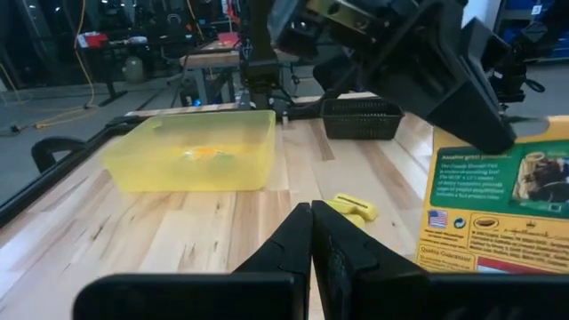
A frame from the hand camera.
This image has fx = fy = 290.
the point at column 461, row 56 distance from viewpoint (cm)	16.0
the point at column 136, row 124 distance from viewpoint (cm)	70.1
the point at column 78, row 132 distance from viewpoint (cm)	311.5
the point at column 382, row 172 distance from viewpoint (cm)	45.7
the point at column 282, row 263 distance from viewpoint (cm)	6.1
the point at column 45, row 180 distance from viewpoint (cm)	48.7
